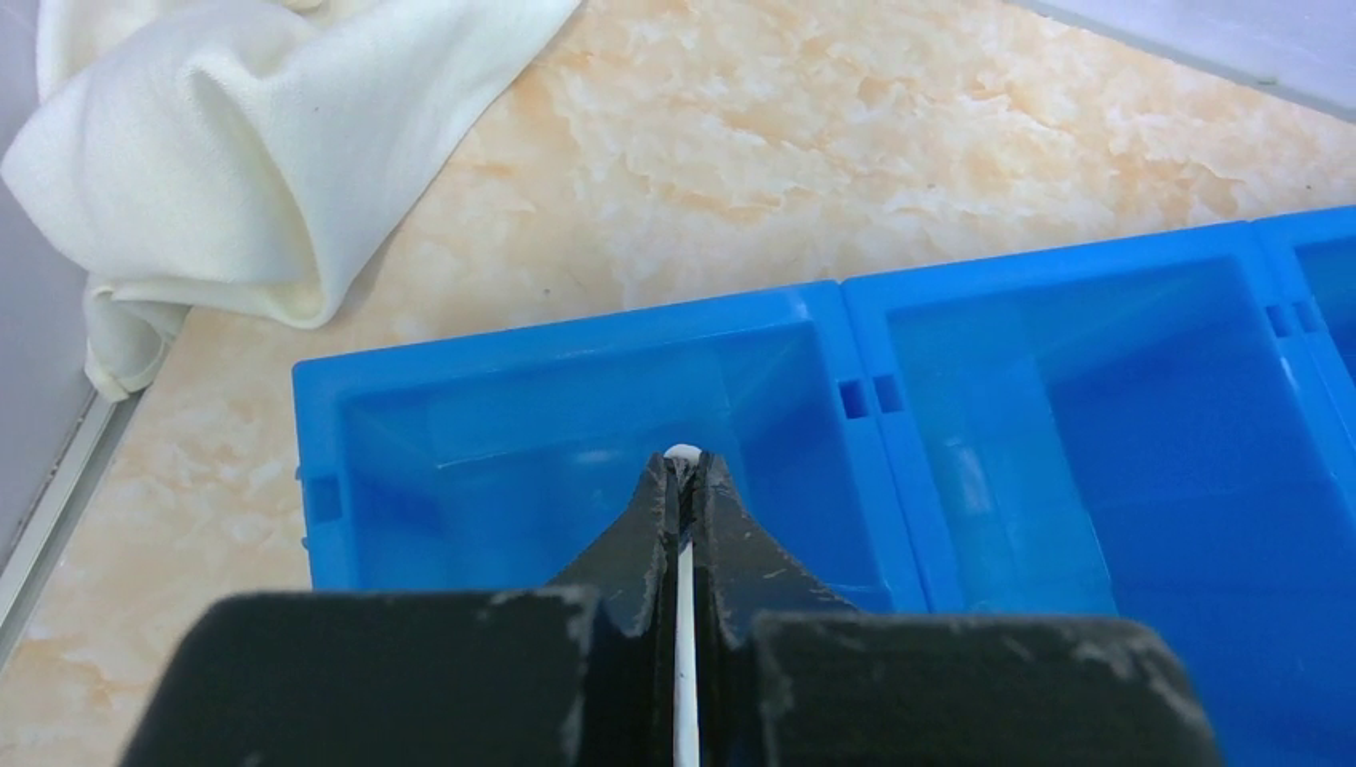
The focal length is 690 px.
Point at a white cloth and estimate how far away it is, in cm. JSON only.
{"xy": [237, 139], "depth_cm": 20.6}
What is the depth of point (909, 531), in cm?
18.8
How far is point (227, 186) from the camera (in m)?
0.215
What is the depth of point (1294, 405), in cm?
21.9
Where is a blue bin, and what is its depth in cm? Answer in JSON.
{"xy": [477, 438], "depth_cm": 25.3}
